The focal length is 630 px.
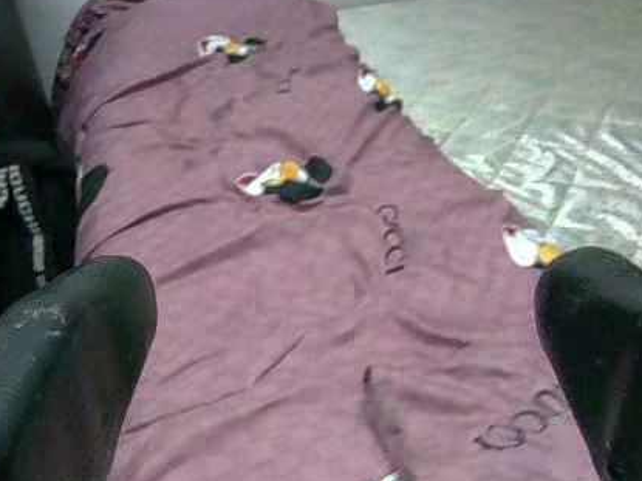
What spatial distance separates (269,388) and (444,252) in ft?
0.803

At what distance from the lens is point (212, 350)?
565mm

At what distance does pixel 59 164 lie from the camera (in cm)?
106.2

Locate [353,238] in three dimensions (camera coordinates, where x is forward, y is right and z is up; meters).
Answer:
(0.679, 0.034, 0.001)

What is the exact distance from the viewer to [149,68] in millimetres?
1075

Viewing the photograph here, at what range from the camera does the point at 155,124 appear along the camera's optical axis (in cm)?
94.5

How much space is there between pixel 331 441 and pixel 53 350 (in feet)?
1.409

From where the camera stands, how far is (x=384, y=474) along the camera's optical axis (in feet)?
1.458

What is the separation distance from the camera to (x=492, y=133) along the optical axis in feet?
3.042

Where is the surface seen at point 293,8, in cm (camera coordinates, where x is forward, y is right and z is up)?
(126.0, -5.6, 46.1)

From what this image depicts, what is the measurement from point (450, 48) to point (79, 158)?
2.337 ft

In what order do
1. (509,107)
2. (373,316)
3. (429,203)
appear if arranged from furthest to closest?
(509,107)
(429,203)
(373,316)

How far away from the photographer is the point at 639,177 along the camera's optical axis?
0.806 meters

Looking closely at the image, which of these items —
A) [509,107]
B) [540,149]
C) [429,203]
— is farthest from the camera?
[509,107]

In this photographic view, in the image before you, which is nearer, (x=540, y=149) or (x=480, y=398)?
(x=480, y=398)

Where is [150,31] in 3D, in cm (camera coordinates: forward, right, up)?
(116.2, -31.4, 38.5)

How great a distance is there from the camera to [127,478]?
470mm

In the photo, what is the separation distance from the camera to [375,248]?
2.184 feet

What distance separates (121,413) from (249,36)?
1188mm

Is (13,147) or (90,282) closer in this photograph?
(90,282)

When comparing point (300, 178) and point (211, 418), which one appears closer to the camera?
point (211, 418)

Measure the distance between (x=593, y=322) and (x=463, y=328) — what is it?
49.0cm

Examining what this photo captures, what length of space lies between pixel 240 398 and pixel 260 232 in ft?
0.759
